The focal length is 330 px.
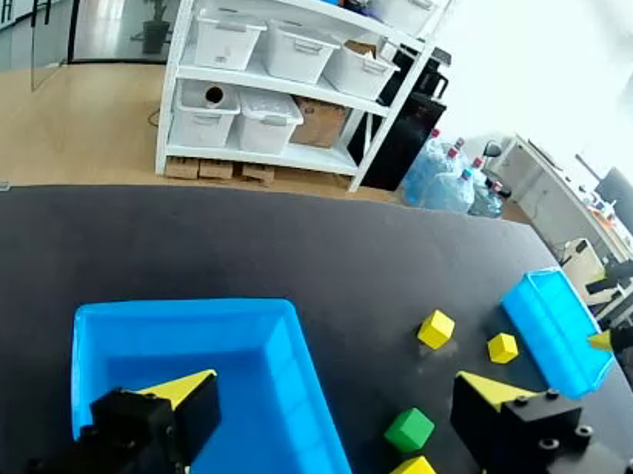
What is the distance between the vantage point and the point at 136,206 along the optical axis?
1.160 feet

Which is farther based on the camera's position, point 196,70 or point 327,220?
point 196,70

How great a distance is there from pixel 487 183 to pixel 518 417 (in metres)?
2.249

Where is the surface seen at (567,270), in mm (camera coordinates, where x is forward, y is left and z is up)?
(1556, -1544, -178)

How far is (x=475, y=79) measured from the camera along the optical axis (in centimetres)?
223.2

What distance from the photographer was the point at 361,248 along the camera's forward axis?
44.3cm

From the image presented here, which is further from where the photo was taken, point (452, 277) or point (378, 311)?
point (452, 277)

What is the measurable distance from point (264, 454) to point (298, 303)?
164 mm

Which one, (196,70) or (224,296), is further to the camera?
(196,70)

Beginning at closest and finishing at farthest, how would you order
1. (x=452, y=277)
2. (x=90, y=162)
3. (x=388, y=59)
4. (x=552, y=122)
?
(x=452, y=277) → (x=90, y=162) → (x=388, y=59) → (x=552, y=122)

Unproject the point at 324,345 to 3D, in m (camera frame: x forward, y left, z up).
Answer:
(0.315, -0.007, -0.109)

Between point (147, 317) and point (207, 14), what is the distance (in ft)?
5.091

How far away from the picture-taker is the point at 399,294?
40.5cm

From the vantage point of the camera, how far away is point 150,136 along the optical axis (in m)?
1.702

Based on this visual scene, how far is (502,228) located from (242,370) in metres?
0.696

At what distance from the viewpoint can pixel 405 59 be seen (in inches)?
61.43

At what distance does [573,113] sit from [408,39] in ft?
8.861

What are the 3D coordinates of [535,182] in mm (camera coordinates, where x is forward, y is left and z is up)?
(2828, -2287, 621)

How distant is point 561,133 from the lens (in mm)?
2721

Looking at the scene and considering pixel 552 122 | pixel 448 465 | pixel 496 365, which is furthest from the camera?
pixel 552 122

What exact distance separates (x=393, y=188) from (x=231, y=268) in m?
1.928

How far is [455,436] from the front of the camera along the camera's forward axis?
0.278m

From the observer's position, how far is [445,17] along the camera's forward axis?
125.2cm
